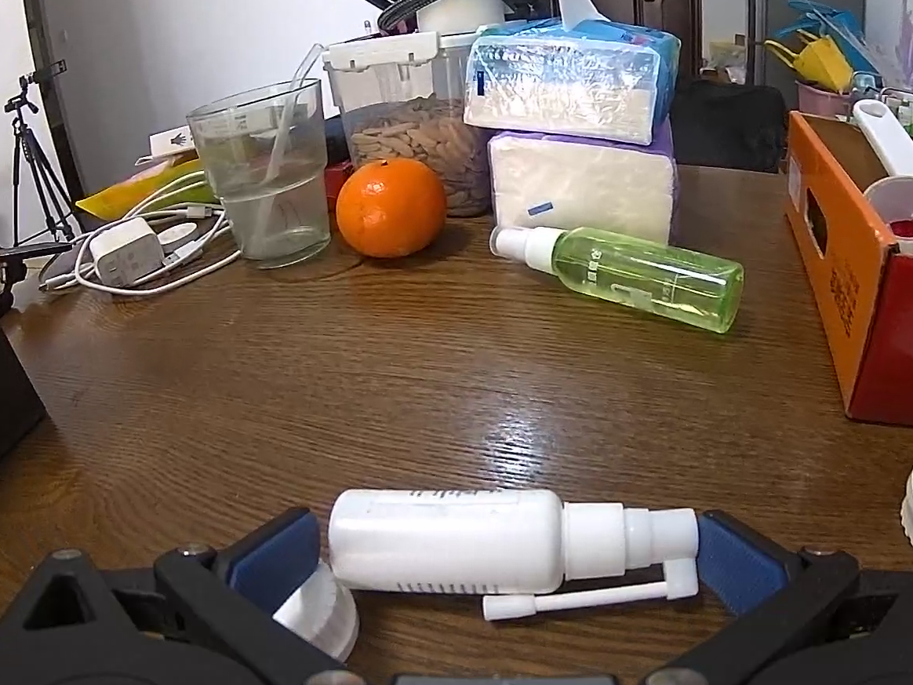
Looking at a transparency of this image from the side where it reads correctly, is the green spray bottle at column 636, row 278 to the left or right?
Right.
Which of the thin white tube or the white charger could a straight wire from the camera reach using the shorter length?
The thin white tube.
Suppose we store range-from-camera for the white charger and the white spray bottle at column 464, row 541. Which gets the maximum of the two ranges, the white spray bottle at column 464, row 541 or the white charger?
The white charger.
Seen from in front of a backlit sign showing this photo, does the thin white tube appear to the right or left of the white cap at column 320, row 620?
Right.
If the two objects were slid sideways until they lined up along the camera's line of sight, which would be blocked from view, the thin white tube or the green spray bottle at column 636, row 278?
The green spray bottle.
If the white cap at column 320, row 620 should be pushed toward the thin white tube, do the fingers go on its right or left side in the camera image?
Left.
